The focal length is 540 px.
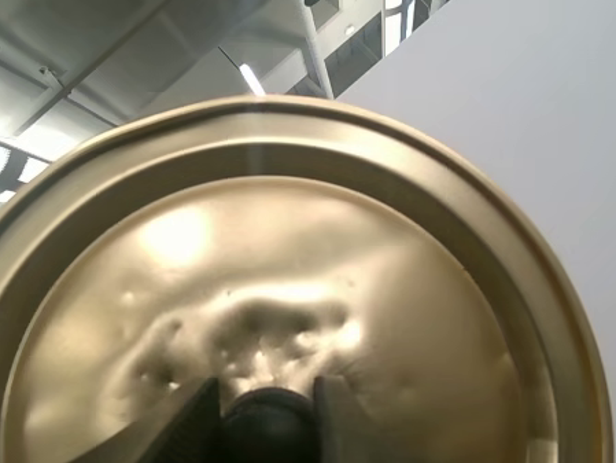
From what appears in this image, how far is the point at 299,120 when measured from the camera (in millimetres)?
142

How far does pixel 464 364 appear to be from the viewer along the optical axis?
0.443 ft

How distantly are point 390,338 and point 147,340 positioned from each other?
63mm

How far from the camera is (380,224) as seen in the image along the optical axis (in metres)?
0.14

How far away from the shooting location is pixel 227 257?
0.14 meters

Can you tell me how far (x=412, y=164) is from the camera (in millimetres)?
138

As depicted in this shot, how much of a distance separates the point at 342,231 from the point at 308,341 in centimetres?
3.1

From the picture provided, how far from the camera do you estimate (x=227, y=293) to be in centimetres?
13.9

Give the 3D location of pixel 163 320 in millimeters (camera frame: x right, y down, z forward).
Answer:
(-37, 23, 138)

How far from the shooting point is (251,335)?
13.6 centimetres

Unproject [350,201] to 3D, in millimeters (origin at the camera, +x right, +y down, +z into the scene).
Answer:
(12, -8, 145)

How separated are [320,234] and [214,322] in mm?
36

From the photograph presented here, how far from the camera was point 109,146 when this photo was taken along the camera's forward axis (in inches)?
5.68

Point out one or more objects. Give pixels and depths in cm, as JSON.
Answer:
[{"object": "gold lid", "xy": [254, 337], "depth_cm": 13.6}]

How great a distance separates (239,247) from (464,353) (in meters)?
0.07
